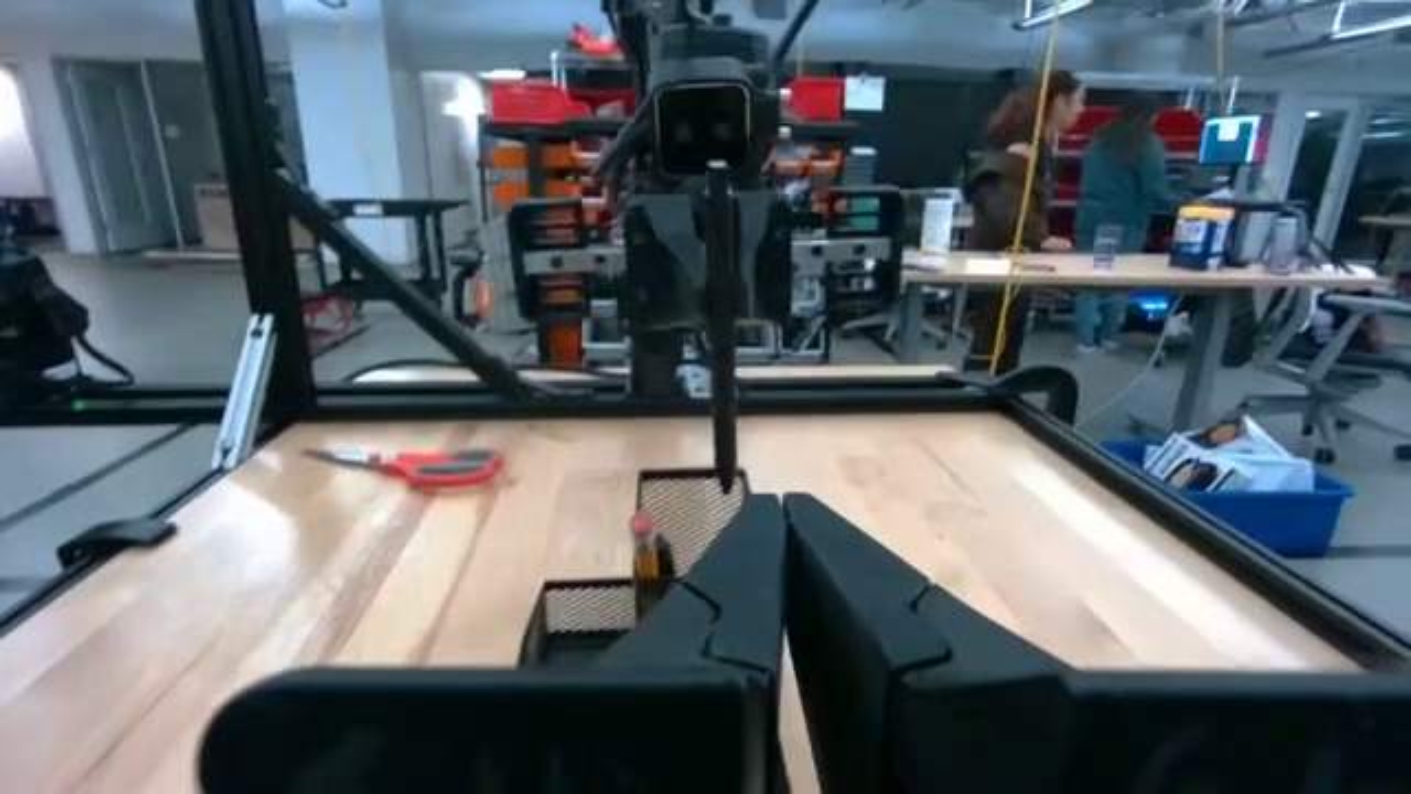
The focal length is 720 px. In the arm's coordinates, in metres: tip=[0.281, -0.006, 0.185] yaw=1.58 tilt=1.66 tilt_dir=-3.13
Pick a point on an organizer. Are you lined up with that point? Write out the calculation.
Organizer: pixel (642, 578)
Spot straight below the gripper: below the image
Offset right in the image ≈ -0.034 m
Offset up in the image ≈ 0.136 m
Image right, in the arm's axes = (cos(yaw), sin(yaw)) = (cos(1.58), sin(1.58)) = (-0.009, 1.000)
Image up, in the arm's axes = (-sin(yaw), cos(yaw)) = (-1.000, -0.009)
Move = offset right × image right + offset up × image up = -0.034 × (-0.009, 1.000) + 0.136 × (-1.000, -0.009) = (-0.136, -0.035) m
New position = tip + move = (0.281, -0.006) + (-0.136, -0.035) = (0.145, -0.041) m
Length of the move = √((-0.136)² + (-0.035)²) = 0.140 m
Lined up (within 0.02 m)? 0.140 ≥ 0.02, so no
